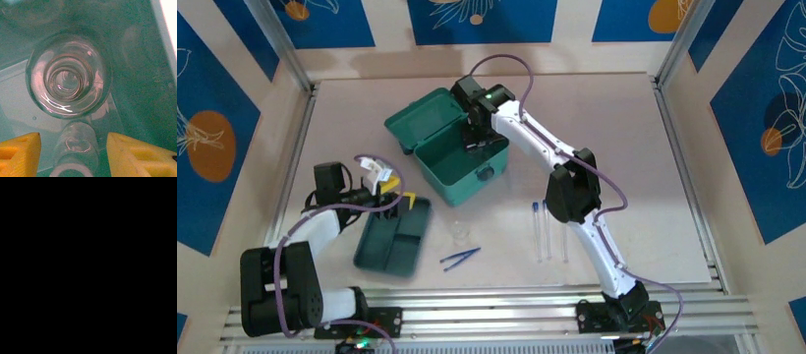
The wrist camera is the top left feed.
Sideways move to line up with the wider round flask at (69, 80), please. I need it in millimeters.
left 4
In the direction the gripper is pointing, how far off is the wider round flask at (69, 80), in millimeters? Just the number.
38
